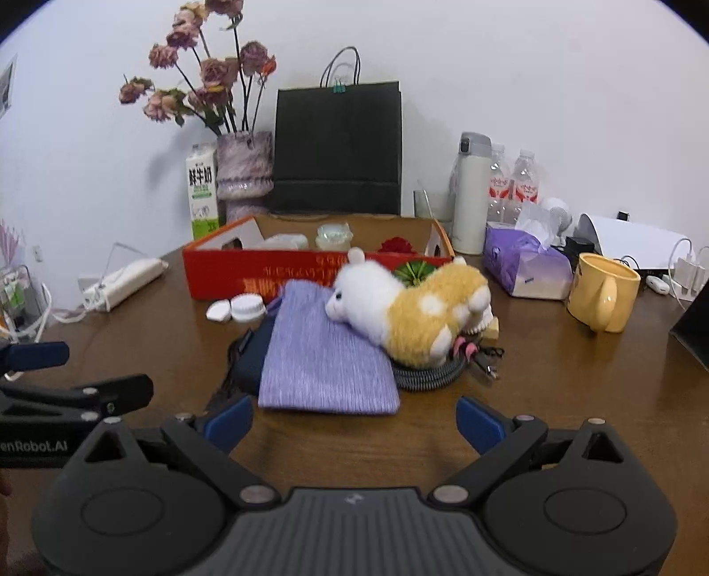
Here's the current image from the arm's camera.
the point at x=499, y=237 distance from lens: 47 cm.
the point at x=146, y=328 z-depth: 33 cm.
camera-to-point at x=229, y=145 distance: 57 cm.
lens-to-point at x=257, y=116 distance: 64 cm.
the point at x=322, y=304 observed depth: 30 cm.
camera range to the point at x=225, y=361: 28 cm.
